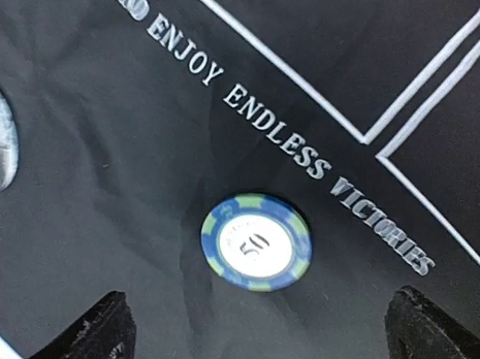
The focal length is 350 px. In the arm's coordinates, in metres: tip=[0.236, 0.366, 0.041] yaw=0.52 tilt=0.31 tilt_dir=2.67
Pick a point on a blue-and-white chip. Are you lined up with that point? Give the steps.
Blue-and-white chip: pixel (255, 236)
Going straight down, the gripper lands at: (273, 261)
Gap right in the image ≈ -0.007 m
Gap up in the image ≈ 0.011 m
Image right, in the arm's axes = (cos(yaw), sin(yaw)) = (cos(0.52), sin(0.52)) = (0.868, 0.497)
Image up, in the arm's axes = (-sin(yaw), cos(yaw)) = (-0.497, 0.868)
Move = gap right × image right + gap up × image up = -0.007 × (0.868, 0.497) + 0.011 × (-0.497, 0.868) = (-0.012, 0.006) m
Target = tip + move = (0.236, 0.366) + (-0.012, 0.006) = (0.224, 0.372) m
Distance to move = √((-0.012)² + 0.006²) = 0.013 m
Lined up (within 0.02 m)? 0.013 < 0.02, so yes
